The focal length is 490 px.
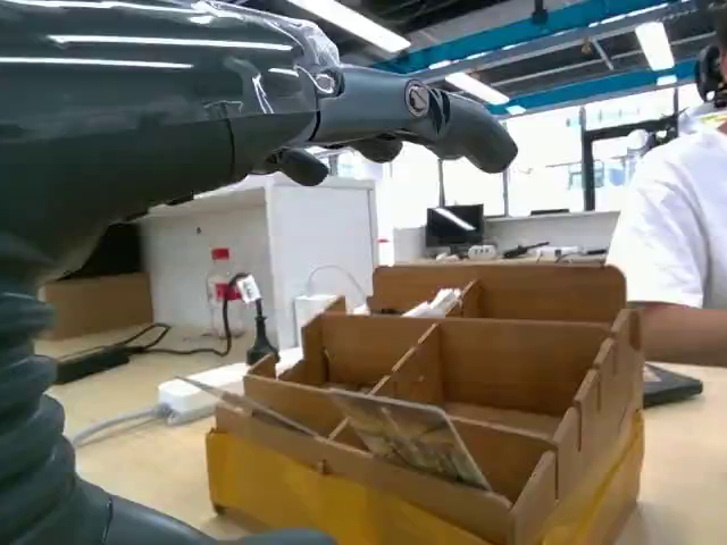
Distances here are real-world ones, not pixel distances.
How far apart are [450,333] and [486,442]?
98 mm

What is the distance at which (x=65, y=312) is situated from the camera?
1016mm

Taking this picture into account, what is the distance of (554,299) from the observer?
0.294 meters

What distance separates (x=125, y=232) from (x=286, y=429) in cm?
101.8

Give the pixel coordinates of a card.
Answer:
[414, 438]

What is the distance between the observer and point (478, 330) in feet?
0.936

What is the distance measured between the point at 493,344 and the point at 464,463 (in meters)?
0.117

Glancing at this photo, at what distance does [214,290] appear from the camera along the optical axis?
0.867m

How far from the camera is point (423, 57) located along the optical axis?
4.626 meters

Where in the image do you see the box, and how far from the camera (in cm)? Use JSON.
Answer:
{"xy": [446, 392], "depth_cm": 30.4}

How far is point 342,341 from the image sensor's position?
350 mm

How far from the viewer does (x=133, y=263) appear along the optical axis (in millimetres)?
1129

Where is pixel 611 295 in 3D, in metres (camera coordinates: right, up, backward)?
(0.143, -0.013, -0.273)

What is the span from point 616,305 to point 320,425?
0.181 meters

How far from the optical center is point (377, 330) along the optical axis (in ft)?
1.085

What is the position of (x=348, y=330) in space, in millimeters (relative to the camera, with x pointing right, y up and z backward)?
(-10, -41, -345)
